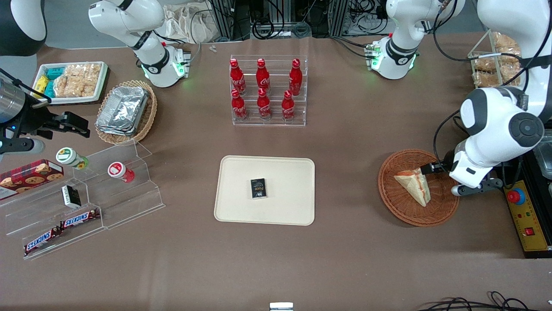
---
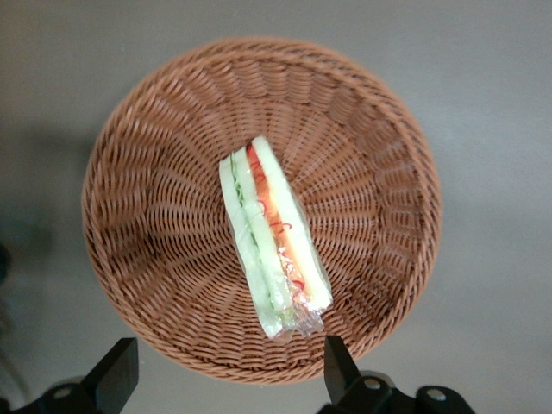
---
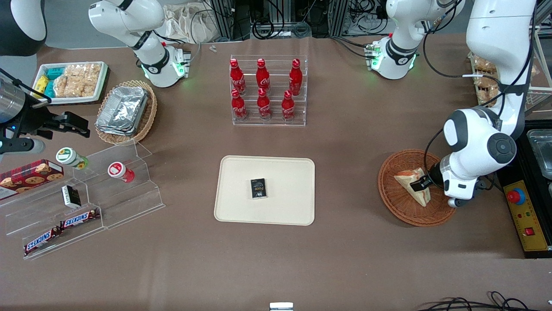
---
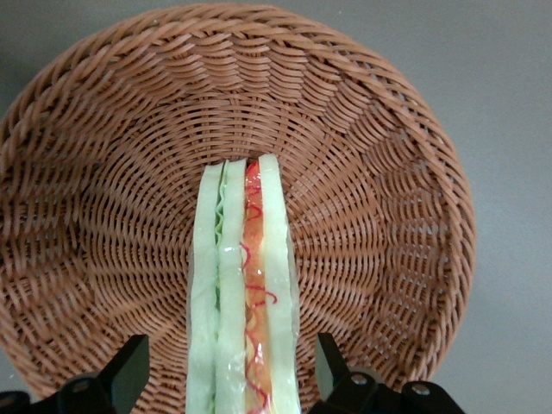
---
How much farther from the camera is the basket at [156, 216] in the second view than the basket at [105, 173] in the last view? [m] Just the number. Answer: 0.091
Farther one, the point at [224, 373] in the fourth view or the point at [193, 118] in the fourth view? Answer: point at [193, 118] in the fourth view
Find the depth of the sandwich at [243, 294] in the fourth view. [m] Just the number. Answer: 0.159
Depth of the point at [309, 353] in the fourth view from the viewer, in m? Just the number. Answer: 0.258
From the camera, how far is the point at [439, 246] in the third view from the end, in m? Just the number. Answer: 0.336
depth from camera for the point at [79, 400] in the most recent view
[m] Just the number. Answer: 0.096
